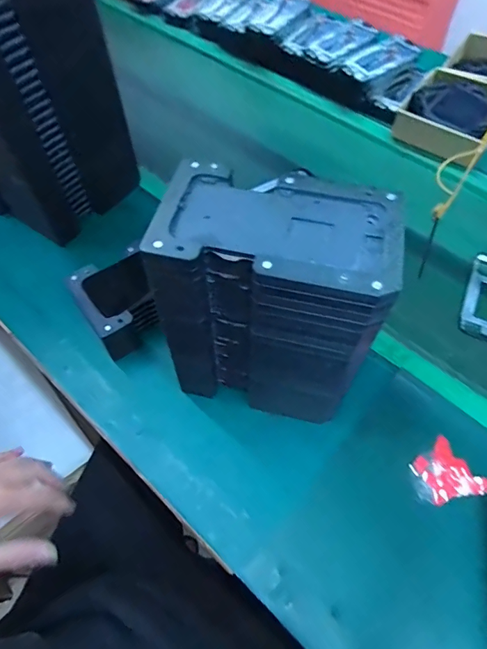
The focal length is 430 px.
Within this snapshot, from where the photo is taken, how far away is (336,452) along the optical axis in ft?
1.627

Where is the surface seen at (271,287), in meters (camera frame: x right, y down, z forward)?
(0.020, -0.027, 0.311)

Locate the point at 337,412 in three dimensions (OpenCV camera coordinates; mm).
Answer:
(113, 105, 512)

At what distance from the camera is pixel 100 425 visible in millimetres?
499

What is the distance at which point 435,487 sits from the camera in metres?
0.470

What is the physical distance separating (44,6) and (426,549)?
0.743 m

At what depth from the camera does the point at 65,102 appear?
2.232ft

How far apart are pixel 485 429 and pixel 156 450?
38.7cm

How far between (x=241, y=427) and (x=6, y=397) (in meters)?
0.587

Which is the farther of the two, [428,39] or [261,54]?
[428,39]

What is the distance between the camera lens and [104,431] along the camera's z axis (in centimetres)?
49.3

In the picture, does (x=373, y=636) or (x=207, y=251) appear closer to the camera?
(x=207, y=251)

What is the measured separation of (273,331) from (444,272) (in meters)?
0.391

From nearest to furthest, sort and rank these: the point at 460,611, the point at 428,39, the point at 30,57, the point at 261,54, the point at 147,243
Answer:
the point at 147,243 → the point at 460,611 → the point at 30,57 → the point at 261,54 → the point at 428,39

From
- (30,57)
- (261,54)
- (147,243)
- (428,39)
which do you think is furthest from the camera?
(428,39)

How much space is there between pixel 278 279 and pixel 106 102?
64.9 centimetres

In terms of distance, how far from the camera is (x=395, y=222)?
0.325 metres

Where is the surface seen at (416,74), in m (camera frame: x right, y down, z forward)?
(0.359, -0.519, 0.889)

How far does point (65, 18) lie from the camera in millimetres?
543

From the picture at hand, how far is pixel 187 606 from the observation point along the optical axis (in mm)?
506

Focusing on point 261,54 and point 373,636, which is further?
point 261,54

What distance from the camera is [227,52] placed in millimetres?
987

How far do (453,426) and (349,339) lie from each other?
25.2 cm
